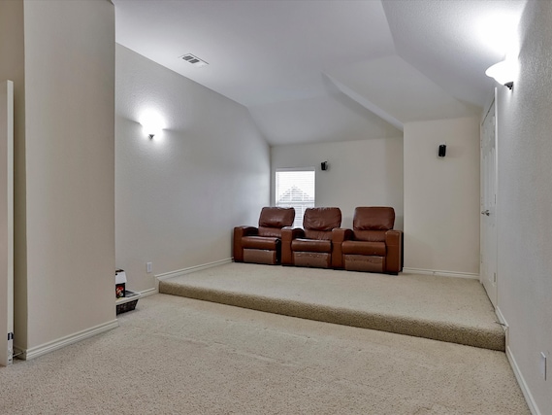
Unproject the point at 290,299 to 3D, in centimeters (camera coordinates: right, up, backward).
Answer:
(15, -90, -333)

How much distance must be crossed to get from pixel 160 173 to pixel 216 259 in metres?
1.64

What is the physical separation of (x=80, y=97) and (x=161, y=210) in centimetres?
172

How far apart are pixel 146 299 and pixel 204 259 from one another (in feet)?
3.89

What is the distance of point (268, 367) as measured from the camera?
2245 millimetres

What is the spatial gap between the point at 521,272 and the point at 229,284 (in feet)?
9.39

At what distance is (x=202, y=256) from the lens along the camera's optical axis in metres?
4.90

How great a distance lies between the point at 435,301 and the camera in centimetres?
326

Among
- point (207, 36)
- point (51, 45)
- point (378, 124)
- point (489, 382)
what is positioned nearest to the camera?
point (489, 382)

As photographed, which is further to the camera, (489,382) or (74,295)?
(74,295)

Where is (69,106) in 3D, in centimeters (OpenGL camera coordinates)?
(-159, 78, -268)

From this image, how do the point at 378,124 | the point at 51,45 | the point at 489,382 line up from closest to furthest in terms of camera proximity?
the point at 489,382
the point at 51,45
the point at 378,124

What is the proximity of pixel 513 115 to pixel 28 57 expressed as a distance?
10.9 ft

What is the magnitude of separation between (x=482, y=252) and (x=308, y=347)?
2.76 m

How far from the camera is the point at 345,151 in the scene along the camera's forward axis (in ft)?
19.9

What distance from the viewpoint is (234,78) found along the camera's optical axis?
4.58 meters

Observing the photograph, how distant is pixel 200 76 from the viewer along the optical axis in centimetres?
454

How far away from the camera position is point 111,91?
300 cm

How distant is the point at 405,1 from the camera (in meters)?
2.55

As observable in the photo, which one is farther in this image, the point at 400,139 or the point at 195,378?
the point at 400,139

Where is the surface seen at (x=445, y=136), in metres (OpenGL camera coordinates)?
(2.28, 0.95, -4.50)

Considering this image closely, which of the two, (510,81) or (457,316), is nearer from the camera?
(510,81)

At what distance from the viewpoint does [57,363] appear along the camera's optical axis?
236 centimetres
